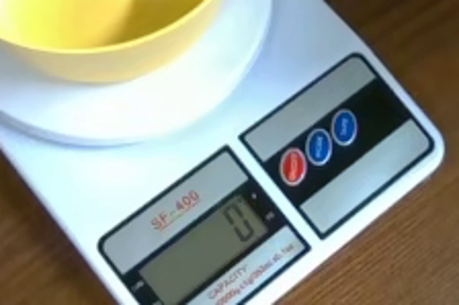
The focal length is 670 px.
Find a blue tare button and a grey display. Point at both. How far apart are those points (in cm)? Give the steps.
Blue tare button: at (347, 123), depth ≈ 28.8 cm
Grey display: at (228, 232), depth ≈ 27.3 cm
Difference across the image ≈ 6.9 cm
Depth difference = 28.8 − 27.3 = 1.5 cm
Straight-line distance = √(difference across the image² + depth difference²) = √(6.9² + 1.5²) = 7.1 cm
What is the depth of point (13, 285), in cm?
28.0
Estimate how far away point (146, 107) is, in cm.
26.8
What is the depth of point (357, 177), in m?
0.284
